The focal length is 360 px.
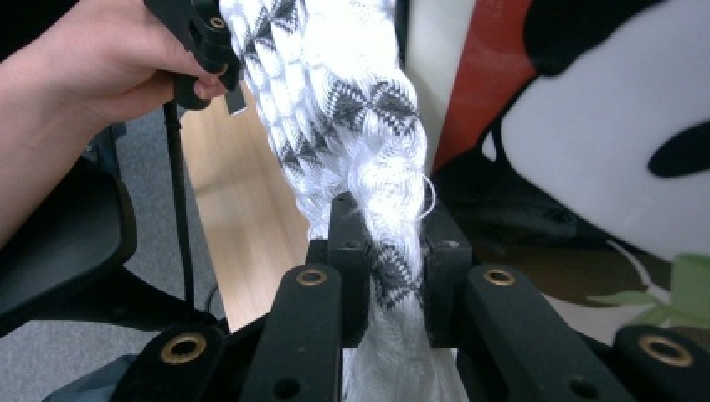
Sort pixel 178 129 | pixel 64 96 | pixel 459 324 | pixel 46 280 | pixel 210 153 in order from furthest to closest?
1. pixel 210 153
2. pixel 178 129
3. pixel 46 280
4. pixel 64 96
5. pixel 459 324

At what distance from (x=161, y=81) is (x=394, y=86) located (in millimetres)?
200

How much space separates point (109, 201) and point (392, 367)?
0.899 feet

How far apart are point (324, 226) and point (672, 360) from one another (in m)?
0.091

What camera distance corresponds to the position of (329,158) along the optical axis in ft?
0.324

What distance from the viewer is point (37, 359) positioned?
1058mm

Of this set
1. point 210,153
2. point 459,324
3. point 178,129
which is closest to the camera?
point 459,324

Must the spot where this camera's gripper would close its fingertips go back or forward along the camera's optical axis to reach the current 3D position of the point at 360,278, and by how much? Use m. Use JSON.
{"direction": "back", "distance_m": 0.033}

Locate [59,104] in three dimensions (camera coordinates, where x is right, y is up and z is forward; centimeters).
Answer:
(-17.2, 5.7, 21.1)

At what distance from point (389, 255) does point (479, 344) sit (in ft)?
0.081

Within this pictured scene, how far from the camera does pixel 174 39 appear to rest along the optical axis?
0.177 metres

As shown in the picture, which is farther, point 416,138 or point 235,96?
point 235,96

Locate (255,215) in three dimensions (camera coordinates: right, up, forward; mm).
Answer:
(-94, -12, 351)

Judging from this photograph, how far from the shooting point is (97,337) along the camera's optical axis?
3.430 ft

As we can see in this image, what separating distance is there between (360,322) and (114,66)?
197 millimetres

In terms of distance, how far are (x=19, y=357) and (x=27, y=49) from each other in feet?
4.290

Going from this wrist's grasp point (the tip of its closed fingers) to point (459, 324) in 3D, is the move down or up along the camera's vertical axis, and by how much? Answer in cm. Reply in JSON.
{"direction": "down", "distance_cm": 1.8}

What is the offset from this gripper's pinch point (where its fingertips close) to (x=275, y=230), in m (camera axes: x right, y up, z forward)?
(-0.082, -0.018, 0.229)

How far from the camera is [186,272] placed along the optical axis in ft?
1.419

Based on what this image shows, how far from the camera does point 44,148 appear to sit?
0.228m

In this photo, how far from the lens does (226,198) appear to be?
36.5cm

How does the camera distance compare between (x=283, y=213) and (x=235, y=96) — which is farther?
(x=235, y=96)

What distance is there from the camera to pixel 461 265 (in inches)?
3.04

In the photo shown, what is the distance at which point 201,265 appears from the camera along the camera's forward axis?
104.2 centimetres

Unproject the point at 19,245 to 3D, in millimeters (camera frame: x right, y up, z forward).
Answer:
(-246, -32, 266)

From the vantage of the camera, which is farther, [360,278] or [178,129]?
[178,129]

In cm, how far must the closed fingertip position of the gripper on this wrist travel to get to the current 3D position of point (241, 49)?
7.4
